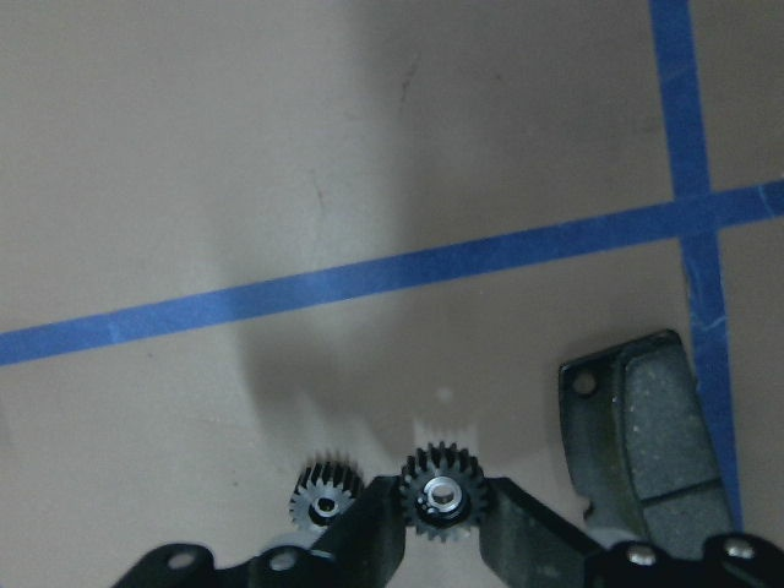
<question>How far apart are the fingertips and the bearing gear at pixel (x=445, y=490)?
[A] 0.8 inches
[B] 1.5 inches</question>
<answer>A</answer>
